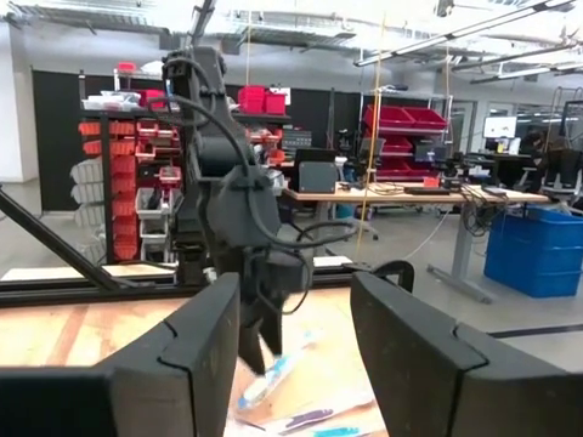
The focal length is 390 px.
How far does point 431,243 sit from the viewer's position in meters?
4.287

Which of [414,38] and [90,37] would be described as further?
[414,38]

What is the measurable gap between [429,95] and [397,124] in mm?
833

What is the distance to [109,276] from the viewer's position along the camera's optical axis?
2.144 feet

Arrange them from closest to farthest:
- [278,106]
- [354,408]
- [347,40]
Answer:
[354,408], [278,106], [347,40]

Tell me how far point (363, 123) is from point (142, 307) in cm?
487.8

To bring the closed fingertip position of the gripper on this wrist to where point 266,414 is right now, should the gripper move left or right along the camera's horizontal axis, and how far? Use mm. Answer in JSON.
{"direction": "left", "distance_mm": 28}

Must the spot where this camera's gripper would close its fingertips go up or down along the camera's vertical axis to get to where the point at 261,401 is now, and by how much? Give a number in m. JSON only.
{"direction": "down", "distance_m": 0.184}

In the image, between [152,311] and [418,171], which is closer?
[152,311]

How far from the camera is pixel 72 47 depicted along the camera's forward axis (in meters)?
4.570

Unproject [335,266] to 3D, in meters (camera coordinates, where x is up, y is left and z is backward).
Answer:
(-0.103, -0.093, -0.853)

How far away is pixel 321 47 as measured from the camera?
5.232 meters

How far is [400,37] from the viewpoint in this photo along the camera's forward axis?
17.304ft

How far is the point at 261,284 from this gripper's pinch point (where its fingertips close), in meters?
0.317

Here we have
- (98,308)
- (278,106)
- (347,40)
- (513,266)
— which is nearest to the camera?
(98,308)

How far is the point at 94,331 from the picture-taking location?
55.0 centimetres

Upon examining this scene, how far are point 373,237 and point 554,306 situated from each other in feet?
5.609

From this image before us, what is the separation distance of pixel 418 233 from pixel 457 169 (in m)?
1.344

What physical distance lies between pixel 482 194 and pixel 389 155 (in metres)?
2.457

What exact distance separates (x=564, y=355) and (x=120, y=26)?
17.082 feet

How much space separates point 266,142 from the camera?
2.321m

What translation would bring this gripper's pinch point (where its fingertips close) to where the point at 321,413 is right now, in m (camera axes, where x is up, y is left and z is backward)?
(-0.190, -0.030, -0.312)

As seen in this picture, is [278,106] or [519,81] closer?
[278,106]

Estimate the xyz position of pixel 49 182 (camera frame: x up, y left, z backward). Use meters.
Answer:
(0.378, 2.558, -3.906)

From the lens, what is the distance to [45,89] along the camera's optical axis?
3.710 m

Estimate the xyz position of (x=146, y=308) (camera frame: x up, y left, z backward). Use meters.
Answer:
(-0.150, 0.241, -0.630)

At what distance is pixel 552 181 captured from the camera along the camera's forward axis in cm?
493.6
